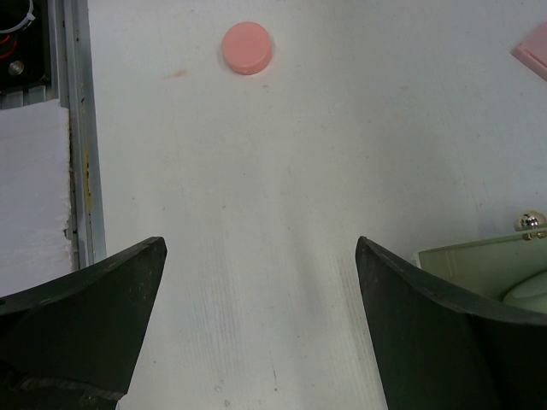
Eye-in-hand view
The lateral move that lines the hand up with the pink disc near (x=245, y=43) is 27 millimeters left.
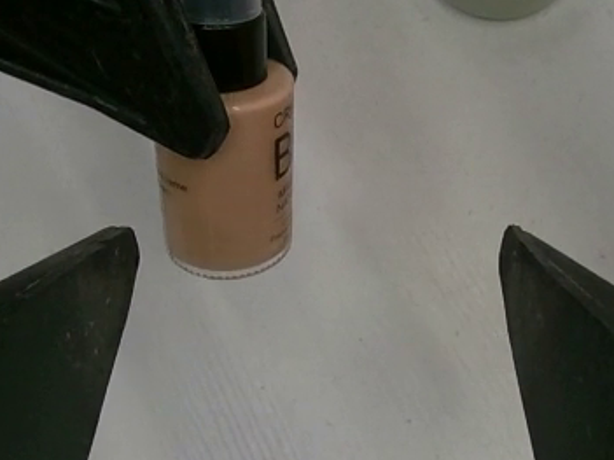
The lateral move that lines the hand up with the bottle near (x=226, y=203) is 23 millimeters left.
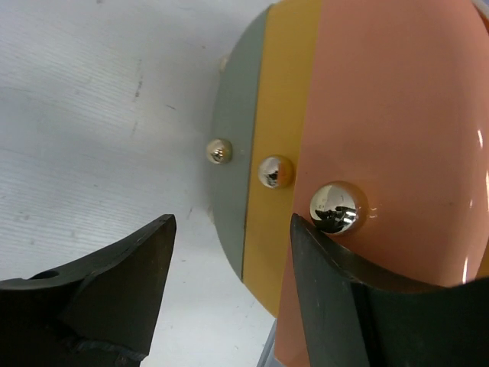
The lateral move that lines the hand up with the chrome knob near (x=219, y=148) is 15 millimeters left.
